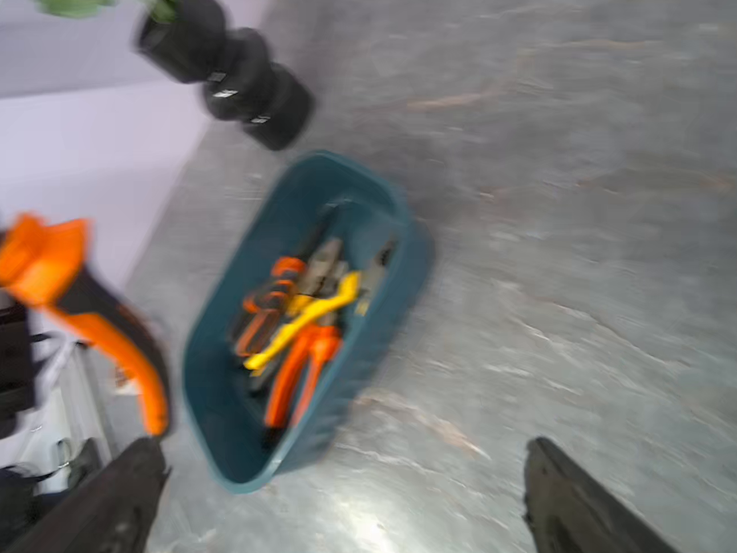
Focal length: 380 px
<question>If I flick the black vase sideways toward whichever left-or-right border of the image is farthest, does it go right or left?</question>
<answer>Right.</answer>
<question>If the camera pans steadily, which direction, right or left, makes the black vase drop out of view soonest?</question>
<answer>Right.</answer>
